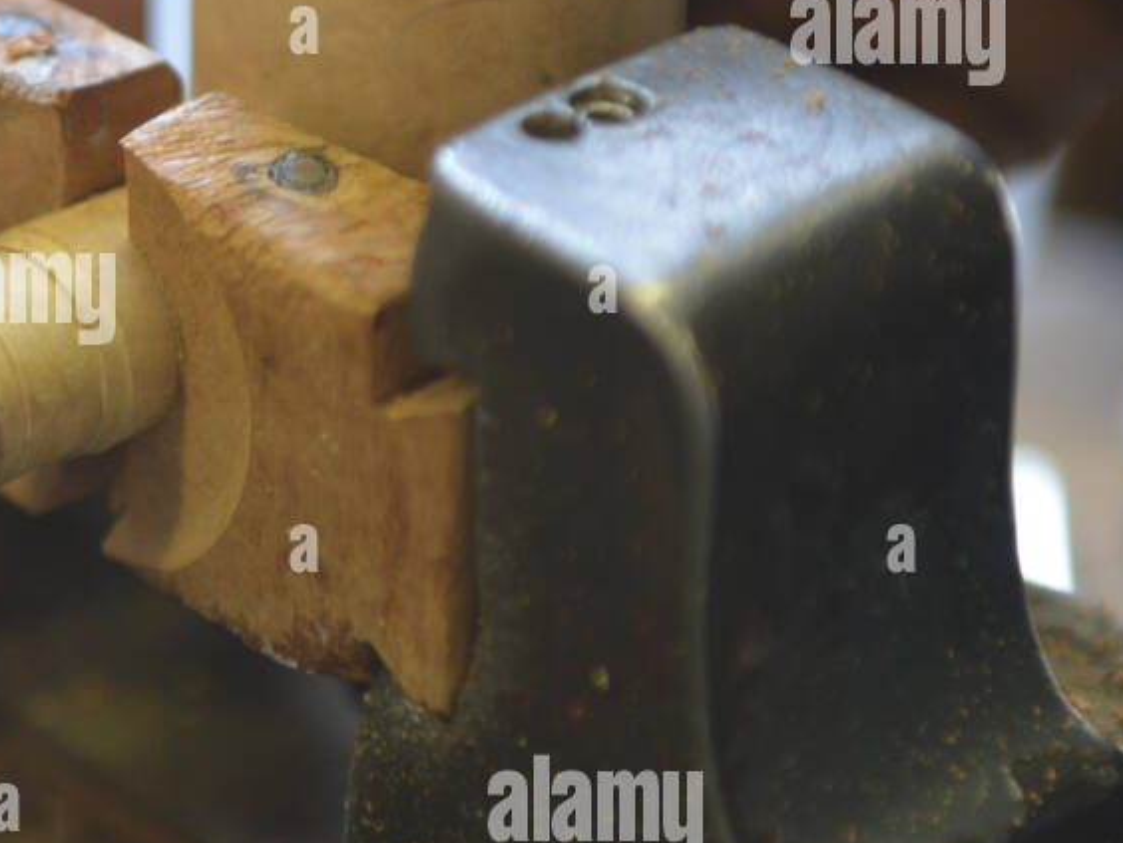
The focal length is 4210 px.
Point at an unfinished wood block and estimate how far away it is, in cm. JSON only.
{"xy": [293, 405], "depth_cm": 32.0}
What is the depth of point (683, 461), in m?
0.30
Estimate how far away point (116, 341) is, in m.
0.33
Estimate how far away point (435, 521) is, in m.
0.31
